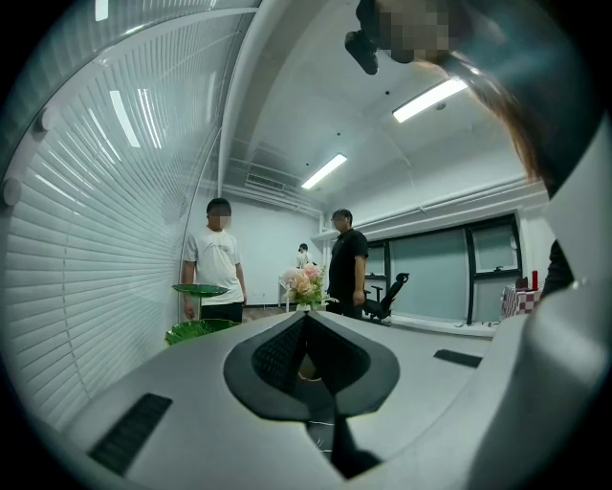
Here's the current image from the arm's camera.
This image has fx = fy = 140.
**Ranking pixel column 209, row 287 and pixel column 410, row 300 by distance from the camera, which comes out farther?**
pixel column 410, row 300

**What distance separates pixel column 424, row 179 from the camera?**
2.16m

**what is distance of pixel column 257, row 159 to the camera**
2.88m

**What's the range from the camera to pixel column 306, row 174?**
3.46m

